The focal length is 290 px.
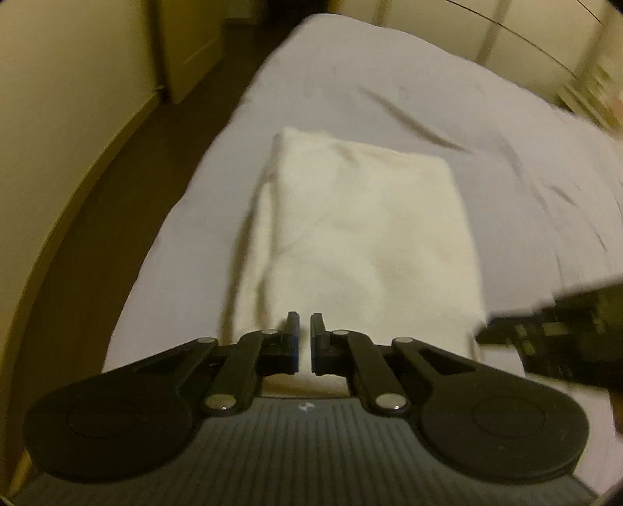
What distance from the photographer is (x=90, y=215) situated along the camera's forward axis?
3.126 feet

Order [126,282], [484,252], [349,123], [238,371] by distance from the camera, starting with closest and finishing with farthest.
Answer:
[238,371], [484,252], [349,123], [126,282]

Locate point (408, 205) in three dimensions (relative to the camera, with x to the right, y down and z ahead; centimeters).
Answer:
(10.8, -5.0, 29.2)

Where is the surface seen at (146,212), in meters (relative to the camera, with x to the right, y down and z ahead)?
(-0.615, -0.156, 1.006)

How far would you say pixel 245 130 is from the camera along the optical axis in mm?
367

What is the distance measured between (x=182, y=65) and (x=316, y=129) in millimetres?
1381

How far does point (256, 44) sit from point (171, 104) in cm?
107.9

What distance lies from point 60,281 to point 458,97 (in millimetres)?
1358

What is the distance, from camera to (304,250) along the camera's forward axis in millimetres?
227

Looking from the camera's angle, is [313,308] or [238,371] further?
[313,308]

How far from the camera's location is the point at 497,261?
321 mm

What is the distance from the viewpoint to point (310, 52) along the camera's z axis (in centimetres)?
51.7

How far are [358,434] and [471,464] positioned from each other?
0.03 m

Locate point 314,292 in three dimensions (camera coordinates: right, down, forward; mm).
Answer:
(6, 28, 209)

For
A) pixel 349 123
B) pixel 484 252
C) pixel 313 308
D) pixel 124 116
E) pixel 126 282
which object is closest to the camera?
pixel 313 308

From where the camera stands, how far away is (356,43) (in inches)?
23.36

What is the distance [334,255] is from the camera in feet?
0.76

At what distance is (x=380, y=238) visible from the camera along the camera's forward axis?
0.25 metres

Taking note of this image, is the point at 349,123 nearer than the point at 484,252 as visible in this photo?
No

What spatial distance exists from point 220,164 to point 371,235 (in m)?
0.20

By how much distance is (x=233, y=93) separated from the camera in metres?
1.45

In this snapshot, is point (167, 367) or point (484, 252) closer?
point (167, 367)

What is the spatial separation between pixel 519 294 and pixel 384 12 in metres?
1.78
